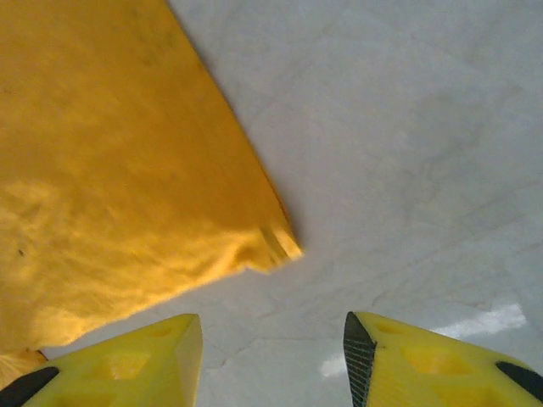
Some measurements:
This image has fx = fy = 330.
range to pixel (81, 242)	10 inches
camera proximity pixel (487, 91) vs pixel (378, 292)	pixel (487, 91)
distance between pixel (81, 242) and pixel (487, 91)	11 inches
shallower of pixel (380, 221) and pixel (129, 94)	pixel (380, 221)
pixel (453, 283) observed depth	7 inches
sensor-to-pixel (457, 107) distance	6 inches
